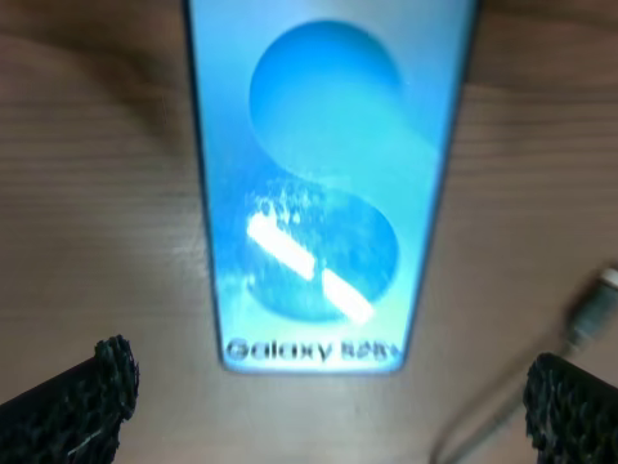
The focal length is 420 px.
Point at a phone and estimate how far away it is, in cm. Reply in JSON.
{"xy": [328, 75], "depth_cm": 11.1}
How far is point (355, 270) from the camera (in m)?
0.143
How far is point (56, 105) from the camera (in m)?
0.117
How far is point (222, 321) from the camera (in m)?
0.153
